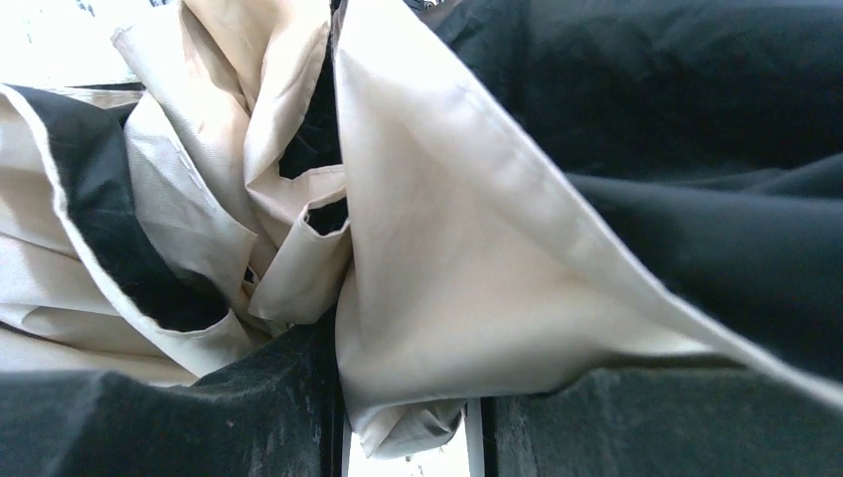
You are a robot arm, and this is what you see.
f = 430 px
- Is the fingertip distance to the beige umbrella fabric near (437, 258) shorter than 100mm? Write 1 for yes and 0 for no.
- 1
